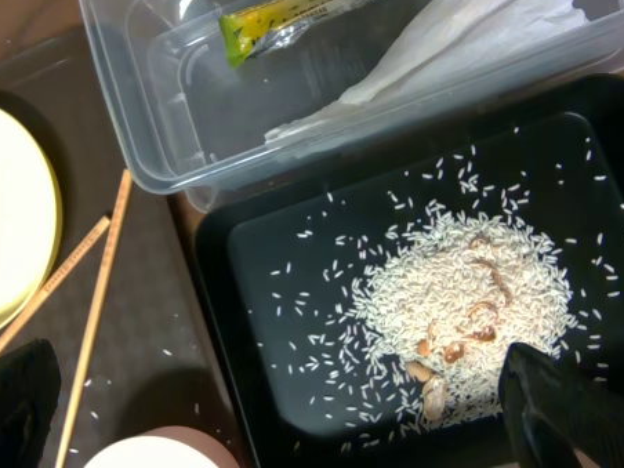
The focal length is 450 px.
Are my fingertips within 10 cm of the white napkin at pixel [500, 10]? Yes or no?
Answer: no
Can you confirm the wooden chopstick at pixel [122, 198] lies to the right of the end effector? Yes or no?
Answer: no
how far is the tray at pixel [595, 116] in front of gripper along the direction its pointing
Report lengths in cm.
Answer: ~20.4 cm
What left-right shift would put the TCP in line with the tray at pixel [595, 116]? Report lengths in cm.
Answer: right: 19.7 cm
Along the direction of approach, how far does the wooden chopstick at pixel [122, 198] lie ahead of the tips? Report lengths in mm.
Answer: ~236 mm
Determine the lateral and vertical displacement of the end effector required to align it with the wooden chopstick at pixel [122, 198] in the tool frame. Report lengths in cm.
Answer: left: 11.4 cm / down: 5.3 cm
